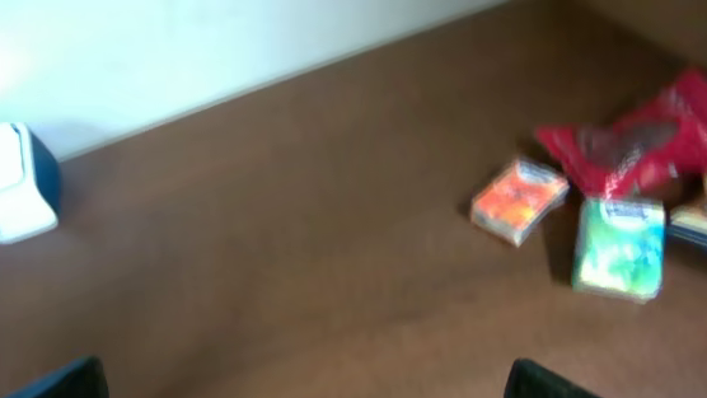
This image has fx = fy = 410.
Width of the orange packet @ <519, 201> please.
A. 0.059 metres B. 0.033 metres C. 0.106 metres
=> A
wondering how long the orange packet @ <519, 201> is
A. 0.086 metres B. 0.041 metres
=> A
